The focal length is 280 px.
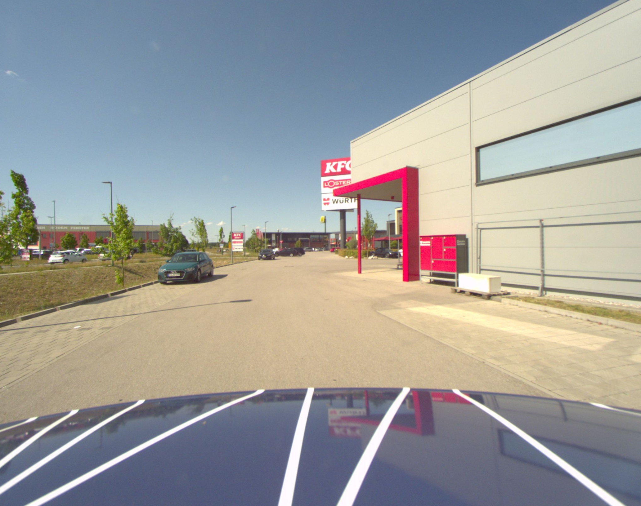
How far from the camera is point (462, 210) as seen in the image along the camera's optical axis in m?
9.42

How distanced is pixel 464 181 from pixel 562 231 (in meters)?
3.04

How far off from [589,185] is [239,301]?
9446 mm

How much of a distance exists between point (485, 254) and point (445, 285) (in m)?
1.84

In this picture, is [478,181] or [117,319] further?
[478,181]

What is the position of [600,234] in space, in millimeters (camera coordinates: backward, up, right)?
(-6679, 421, 6399)

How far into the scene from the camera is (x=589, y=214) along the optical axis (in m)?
6.82

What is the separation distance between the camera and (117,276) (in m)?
21.3

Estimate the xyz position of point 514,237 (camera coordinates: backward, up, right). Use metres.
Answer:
(-8.15, 0.46, 5.46)

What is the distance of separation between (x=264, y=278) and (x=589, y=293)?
39.2 ft

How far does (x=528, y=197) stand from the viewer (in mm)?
7815

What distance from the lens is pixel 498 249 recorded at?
8546 millimetres

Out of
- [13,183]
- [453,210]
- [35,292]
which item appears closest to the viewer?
[453,210]

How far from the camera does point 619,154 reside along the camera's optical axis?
251 inches

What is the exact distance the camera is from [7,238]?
1044 cm

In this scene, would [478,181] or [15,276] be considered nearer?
[478,181]

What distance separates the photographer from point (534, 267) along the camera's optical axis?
25.5 ft

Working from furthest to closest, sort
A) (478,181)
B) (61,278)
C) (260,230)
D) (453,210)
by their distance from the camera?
(260,230) > (61,278) > (453,210) > (478,181)

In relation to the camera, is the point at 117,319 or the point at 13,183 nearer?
the point at 117,319

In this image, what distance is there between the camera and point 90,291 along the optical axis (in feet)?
56.7

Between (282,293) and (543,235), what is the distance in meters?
7.70

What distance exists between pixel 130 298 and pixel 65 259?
96.9ft

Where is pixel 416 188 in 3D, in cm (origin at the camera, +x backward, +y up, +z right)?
(-1083, 248, 366)
